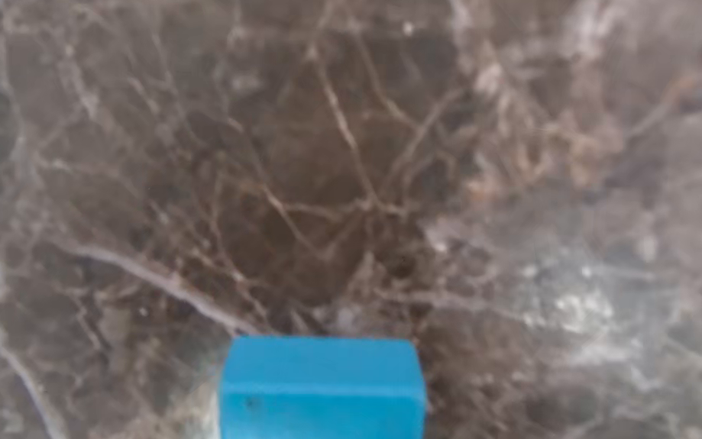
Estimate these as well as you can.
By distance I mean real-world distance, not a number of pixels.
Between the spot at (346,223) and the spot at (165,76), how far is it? Taking depth into account, the spot at (165,76) and the spot at (346,223) are 0.032 m apart.
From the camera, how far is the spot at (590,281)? From where the picture was taken, the spot at (590,281) is about 0.082 m away.
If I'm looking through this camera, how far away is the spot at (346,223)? The distance between the lens and the spot at (346,223) is 0.078 m.
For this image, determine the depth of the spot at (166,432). In this image, the depth of the spot at (166,432) is roughly 0.086 m.
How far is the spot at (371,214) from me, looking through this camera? The estimated depth of the spot at (371,214) from the camera is 0.078 m.
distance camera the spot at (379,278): The distance between the lens and the spot at (379,278) is 0.081 m.
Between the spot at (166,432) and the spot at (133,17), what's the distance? Between the spot at (166,432) and the spot at (133,17), the distance is 0.063 m.
